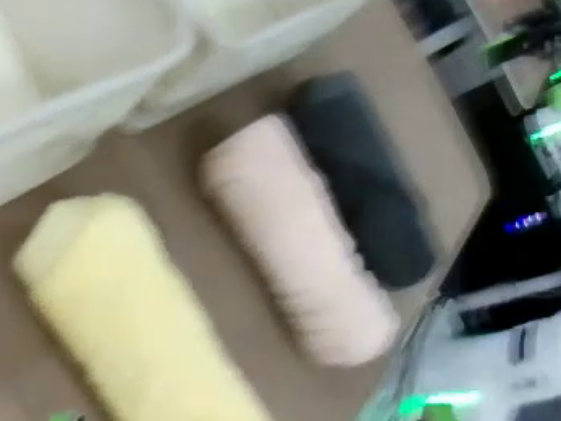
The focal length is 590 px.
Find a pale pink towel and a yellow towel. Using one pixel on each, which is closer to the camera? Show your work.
Pale pink towel: at (261, 178), depth ≈ 42.9 cm
Yellow towel: at (94, 267), depth ≈ 31.1 cm
Compare the depths: 31.1 < 42.9
Answer: yellow towel
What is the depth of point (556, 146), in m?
1.688
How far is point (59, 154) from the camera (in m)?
0.328
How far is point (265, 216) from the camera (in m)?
0.438
